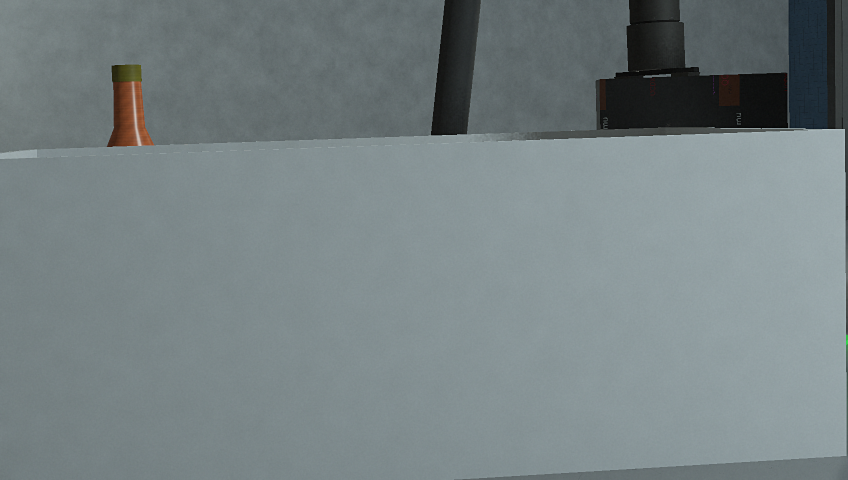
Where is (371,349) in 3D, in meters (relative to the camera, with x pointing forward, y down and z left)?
(0.866, 0.071, 0.034)

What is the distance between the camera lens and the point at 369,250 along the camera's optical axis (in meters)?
0.860

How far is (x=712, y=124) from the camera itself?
140.9 centimetres

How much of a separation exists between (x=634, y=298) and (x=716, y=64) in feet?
13.776

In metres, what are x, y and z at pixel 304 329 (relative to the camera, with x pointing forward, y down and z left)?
(0.860, 0.057, 0.077)

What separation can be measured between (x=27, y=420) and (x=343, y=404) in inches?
7.85

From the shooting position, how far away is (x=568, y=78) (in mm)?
4566

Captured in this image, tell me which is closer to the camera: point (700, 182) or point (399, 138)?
point (700, 182)

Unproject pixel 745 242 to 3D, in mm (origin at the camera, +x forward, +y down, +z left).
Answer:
(885, 2, -212)

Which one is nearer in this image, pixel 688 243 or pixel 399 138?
pixel 688 243

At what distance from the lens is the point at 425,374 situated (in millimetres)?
871

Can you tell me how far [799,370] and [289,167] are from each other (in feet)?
1.197

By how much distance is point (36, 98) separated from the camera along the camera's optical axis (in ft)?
11.908

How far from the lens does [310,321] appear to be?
86.0cm

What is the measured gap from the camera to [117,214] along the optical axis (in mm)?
841

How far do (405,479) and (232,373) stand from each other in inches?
5.21

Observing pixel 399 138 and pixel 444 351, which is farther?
pixel 399 138

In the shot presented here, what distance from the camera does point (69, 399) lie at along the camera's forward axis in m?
0.848

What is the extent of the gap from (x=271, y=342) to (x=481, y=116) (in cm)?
357.4

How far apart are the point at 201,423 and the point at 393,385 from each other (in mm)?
125

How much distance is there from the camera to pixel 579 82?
459.2 centimetres
